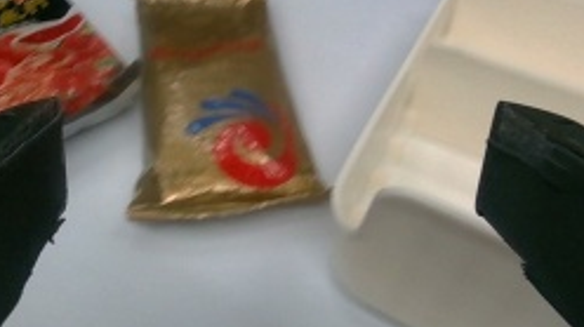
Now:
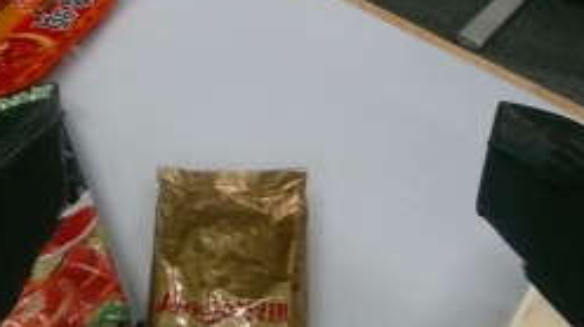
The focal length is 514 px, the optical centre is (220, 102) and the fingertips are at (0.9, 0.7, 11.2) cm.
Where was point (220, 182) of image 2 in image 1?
out of view
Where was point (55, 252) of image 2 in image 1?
[54, 41]
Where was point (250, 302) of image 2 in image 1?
[229, 43]
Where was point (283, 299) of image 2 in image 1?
[256, 38]
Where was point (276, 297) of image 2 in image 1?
[250, 38]
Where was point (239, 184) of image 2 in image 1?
out of view
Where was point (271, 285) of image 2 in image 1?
[244, 34]
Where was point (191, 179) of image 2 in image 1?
out of view
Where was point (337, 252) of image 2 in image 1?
[298, 32]
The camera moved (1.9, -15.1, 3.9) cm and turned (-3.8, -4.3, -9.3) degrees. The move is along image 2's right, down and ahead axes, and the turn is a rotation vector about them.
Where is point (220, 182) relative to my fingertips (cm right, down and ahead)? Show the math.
In image 1: out of view, so can't triangulate
Depth ≈ 31.2 cm
Right of the camera = (x - centre x) · depth / focal length = (220 - 220) · 31.2 / 514 = 0.0 cm
Down from the camera = (y - centre y) · depth / focal length = (182 - 102) · 31.2 / 514 = 4.9 cm
Offset = (right, down, depth) - fingertips = (0.0, 4.9, 31.2) - (0.9, 0.7, 11.2) = (-0.9, 4.2, 20.0) cm
If I closed now, would that point be between the fingertips? no
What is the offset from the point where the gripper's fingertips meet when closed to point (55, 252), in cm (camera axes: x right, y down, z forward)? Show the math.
In image 1: (54, 41)
Lens distortion: small
Without the rotation = (54, 41) rotated by (3.8, 4.3, 9.3) degrees = (108, -15)
Parallax in y = -15 - 252 = -267 px
Pixels from centre = -15 - 102 = -117 px
Depth = (focal length · move down - pixels from centre · move ahead) / parallax = (514 · (-15.1) - (-117) · 3.9) / (-267) = (-7761.4 - (-456.3)) / (-267) = -7305.1 / (-267) = 27.4 cm
Right of the camera = (x - centre x) · depth / focal length = (55 - 220) · 27.4 / 514 = -8.8 cm
Down from the camera = (y - centre y) · depth / focal length = (252 - 102) · 27.4 / 514 = 8.0 cm
Offset = (right, down, depth) - fingertips = (-8.8, 8.0, 27.4) - (0.9, 0.7, 11.2) = (-9.7, 7.3, 16.2) cm
If I closed now, would that point be between the fingertips? no
